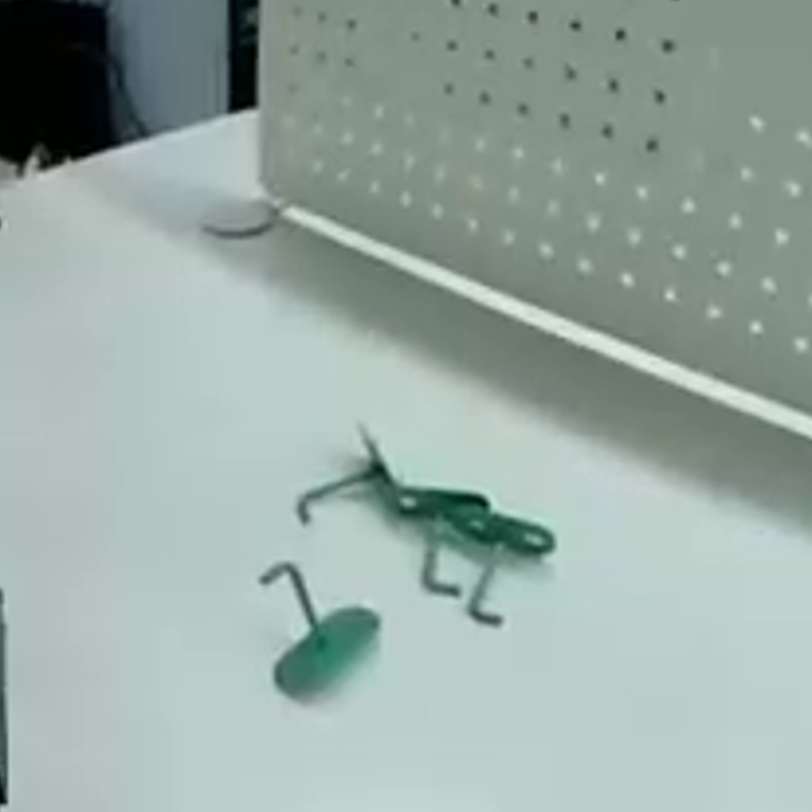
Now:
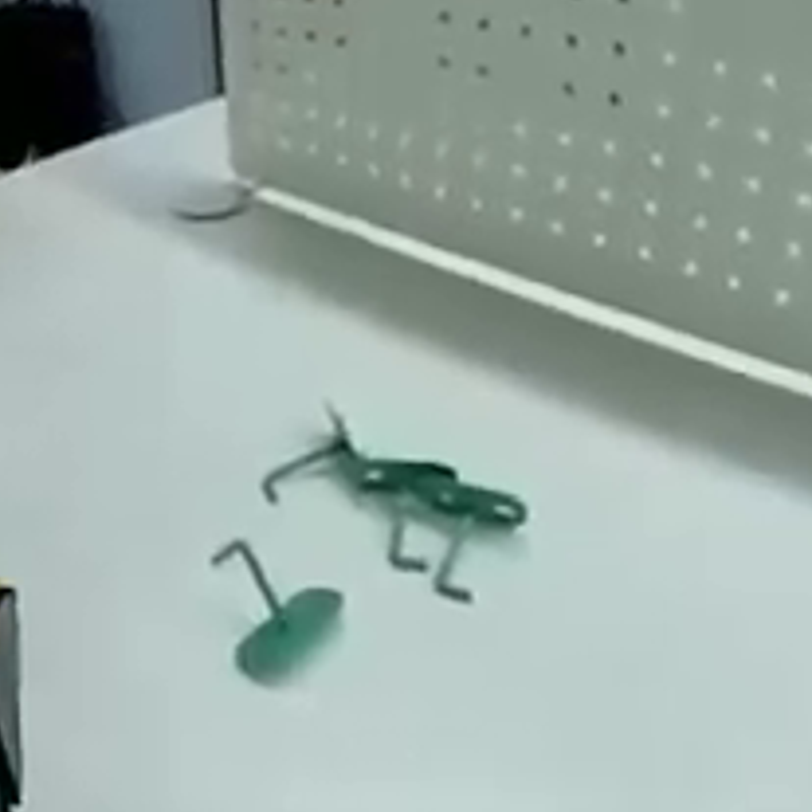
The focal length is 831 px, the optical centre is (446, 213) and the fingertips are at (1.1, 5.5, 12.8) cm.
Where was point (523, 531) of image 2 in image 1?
[551, 561]
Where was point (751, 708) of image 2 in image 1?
[763, 739]
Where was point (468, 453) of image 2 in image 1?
[497, 482]
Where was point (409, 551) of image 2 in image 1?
[443, 576]
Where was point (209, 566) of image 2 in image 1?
[257, 585]
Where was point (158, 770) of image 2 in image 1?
[196, 783]
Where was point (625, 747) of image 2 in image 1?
[646, 772]
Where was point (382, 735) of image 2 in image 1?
[415, 755]
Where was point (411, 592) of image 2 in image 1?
[444, 616]
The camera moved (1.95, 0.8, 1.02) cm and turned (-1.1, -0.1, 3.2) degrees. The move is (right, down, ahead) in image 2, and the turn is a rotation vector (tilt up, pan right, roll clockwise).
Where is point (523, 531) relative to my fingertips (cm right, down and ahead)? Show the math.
Match in image 1: (551, 561)
Lens distortion: too large to triangulate
Depth by eye ≈ 30.8 cm
Right of the camera ≈ 3.0 cm
Down from the camera ≈ 12.5 cm
Offset = (right, down, depth) - fingertips = (3.0, 12.5, 30.8) - (1.1, 5.5, 12.8) = (1.9, 7.0, 18.0) cm
Between the fingers? no
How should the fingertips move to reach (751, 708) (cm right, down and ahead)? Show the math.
Match in image 1: (763, 739)
Lens distortion: too large to triangulate
Depth by eye ≈ 22.6 cm
Right of the camera ≈ 10.1 cm
Down from the camera ≈ 16.4 cm
Offset = (right, down, depth) - fingertips = (10.1, 16.4, 22.6) - (1.1, 5.5, 12.8) = (9.0, 10.9, 9.8) cm
Between the fingers? no
